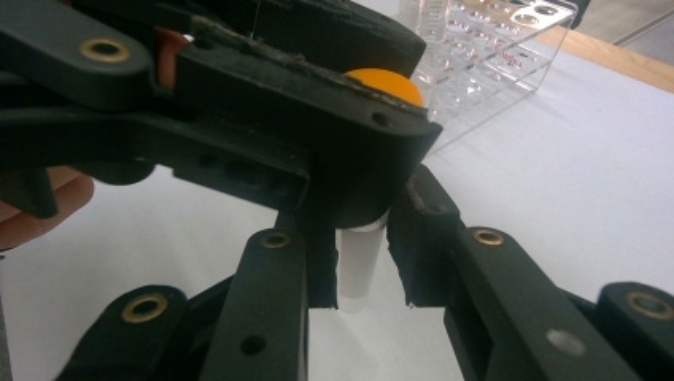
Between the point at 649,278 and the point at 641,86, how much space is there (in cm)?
21.1

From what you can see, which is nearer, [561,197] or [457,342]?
[457,342]

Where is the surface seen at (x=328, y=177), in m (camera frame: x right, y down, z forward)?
(-0.001, -0.002, 0.054)

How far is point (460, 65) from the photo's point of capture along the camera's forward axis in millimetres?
209

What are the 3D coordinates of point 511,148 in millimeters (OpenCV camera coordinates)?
(133, -32, 262)

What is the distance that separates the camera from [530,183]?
24.0cm

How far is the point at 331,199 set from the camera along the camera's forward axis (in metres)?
0.06

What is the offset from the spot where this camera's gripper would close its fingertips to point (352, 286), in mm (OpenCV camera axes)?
(-4, 25, 1)

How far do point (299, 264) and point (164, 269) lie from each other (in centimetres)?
16.7

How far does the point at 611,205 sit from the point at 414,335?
0.16 m

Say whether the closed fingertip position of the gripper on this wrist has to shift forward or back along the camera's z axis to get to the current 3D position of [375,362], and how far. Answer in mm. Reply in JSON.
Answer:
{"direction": "forward", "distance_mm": 55}

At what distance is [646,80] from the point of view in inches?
13.89

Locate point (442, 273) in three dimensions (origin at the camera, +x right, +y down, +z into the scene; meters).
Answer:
(0.024, 0.019, 0.080)

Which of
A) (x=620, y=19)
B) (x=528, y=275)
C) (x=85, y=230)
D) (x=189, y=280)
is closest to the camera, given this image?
(x=528, y=275)

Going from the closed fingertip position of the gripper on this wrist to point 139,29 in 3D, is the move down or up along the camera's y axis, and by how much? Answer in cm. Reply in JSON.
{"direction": "up", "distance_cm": 4.3}

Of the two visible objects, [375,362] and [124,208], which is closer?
[375,362]

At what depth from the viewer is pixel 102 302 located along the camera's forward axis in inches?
7.34

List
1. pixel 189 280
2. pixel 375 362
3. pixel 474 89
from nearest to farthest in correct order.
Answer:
pixel 375 362
pixel 189 280
pixel 474 89

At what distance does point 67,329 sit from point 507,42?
30.8 cm

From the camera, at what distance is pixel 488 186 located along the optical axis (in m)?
0.24

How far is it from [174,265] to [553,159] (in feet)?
0.89

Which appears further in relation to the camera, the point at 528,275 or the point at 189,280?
the point at 189,280

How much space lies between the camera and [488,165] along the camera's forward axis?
25.1cm

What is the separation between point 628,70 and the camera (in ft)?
1.20

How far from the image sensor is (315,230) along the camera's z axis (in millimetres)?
75

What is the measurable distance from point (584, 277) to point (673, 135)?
0.560 feet

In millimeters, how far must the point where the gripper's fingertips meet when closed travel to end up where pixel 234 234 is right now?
127
